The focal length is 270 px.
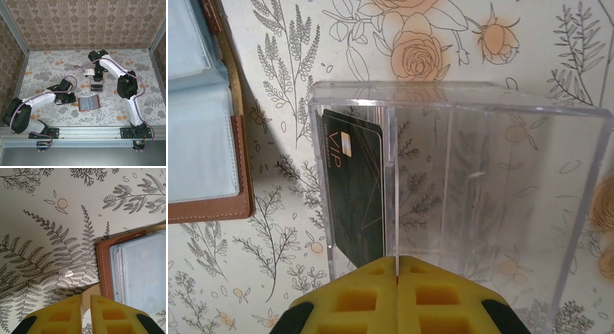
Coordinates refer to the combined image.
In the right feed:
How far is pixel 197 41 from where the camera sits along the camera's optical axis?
13.5 cm

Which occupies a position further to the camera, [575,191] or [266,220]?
[266,220]

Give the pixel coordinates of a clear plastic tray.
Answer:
[517,174]

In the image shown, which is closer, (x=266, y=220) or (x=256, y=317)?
(x=266, y=220)

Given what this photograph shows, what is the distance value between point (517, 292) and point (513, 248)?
0.122 ft

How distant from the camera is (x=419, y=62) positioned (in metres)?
0.137

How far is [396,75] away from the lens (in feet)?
0.464

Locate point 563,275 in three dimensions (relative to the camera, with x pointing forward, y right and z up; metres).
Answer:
(0.174, 0.110, -0.070)

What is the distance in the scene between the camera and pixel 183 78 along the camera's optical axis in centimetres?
14.3

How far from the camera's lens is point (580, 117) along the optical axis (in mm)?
137

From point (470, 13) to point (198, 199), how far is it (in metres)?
0.177

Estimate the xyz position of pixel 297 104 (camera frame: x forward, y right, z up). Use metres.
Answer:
(0.154, -0.054, 0.036)

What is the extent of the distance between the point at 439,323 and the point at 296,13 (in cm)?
14.8

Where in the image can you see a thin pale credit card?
(398,208)

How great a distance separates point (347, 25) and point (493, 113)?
87 mm

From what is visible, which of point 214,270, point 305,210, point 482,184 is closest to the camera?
point 482,184

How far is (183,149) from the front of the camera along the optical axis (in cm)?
15.5

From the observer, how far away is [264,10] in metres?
0.137

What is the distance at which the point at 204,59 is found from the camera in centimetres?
13.8
